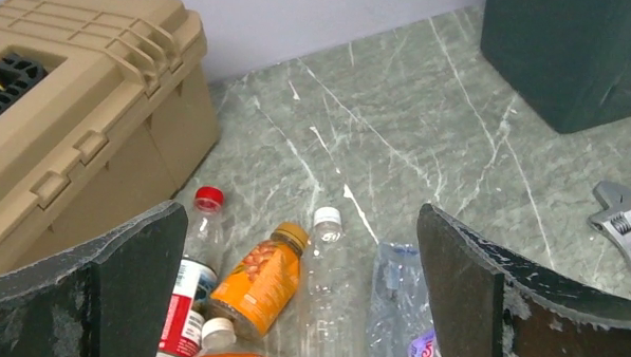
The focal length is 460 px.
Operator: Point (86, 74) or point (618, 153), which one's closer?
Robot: Point (86, 74).
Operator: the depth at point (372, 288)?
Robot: ~46.0 cm.
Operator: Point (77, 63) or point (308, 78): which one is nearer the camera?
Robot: Point (77, 63).
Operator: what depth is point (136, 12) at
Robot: ~45.2 cm.
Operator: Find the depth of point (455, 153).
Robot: ~57.9 cm.
